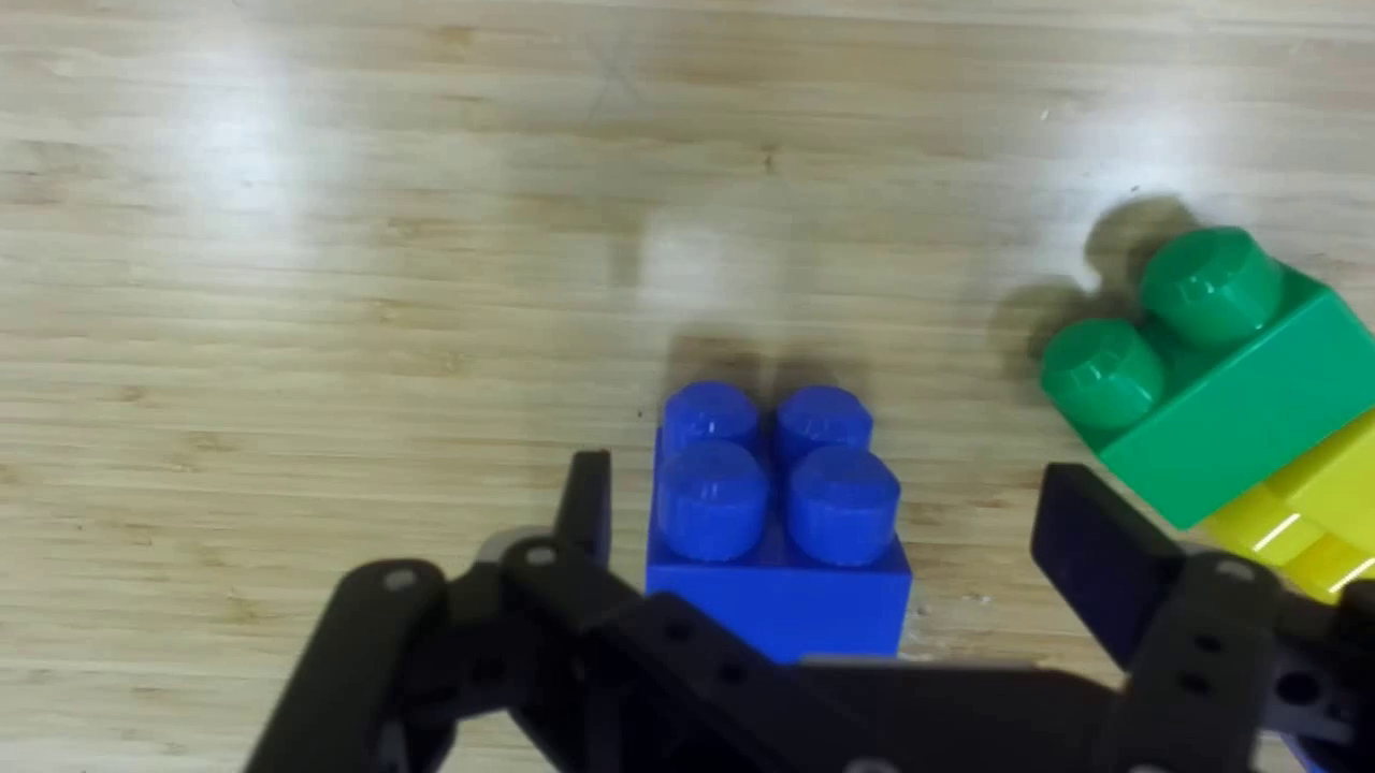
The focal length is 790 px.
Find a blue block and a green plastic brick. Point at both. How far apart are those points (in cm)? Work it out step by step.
Blue block: at (804, 588), depth ≈ 18.8 cm
Green plastic brick: at (1200, 395), depth ≈ 19.5 cm
Gap in the image plane ≈ 10.9 cm
Depth gap = 19.5 − 18.8 = 0.7 cm
Distance = √(gap in the image plane² + depth gap²) = √(10.9² + 0.7²) = 10.9 cm
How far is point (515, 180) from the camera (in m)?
0.204
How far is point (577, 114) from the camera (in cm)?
19.6
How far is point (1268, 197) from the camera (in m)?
0.203
